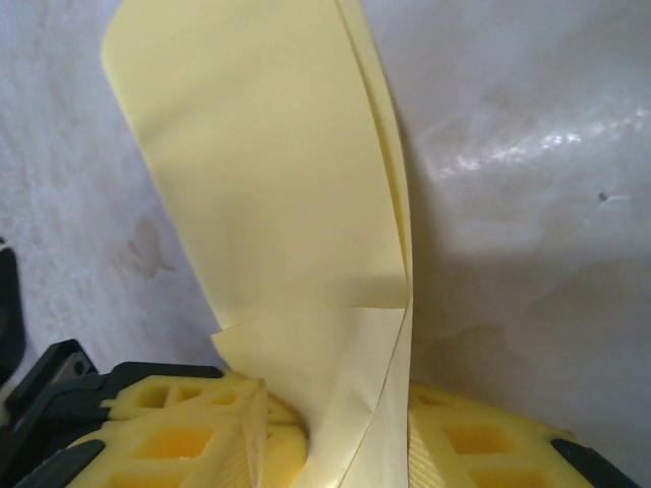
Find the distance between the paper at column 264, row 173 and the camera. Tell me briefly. Looks like 11cm.
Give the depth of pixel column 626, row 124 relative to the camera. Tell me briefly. I'd say 6cm.
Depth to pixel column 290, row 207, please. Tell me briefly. Estimated at 11cm.
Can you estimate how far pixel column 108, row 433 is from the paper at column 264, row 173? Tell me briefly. About 7cm.
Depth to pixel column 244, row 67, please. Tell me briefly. Somewhere near 10cm.
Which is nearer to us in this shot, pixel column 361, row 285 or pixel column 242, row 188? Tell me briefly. I'd say pixel column 361, row 285.
